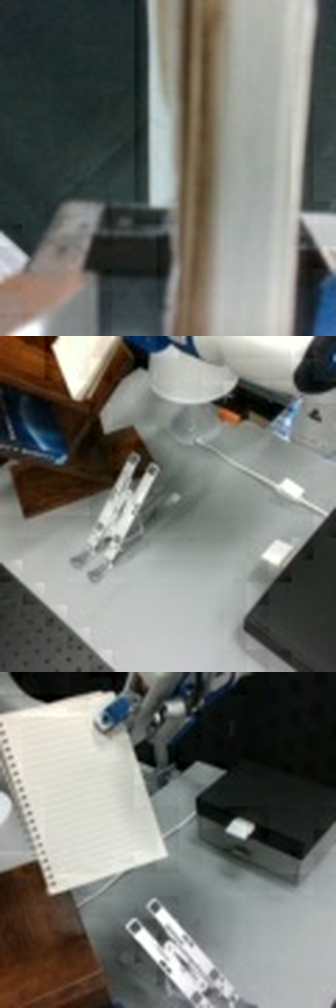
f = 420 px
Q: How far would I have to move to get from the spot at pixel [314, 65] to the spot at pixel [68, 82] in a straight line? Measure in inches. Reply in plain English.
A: Somewhere around 12.7 inches.
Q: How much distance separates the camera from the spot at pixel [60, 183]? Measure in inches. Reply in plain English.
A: It's 25.7 inches away.
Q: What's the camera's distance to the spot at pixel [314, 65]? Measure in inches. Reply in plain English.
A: The depth is 20.5 inches.
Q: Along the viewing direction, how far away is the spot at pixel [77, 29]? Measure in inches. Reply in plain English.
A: It's roughly 21.9 inches from the lens.
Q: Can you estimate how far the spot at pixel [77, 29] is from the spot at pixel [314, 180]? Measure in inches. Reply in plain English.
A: They're about 14.7 inches apart.
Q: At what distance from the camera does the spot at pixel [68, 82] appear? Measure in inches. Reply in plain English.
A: Maybe 23.0 inches.
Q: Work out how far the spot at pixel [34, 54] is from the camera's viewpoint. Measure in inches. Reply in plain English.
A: Estimated at 23.0 inches.
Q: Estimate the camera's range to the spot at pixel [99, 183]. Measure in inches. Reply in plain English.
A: The depth is 25.1 inches.
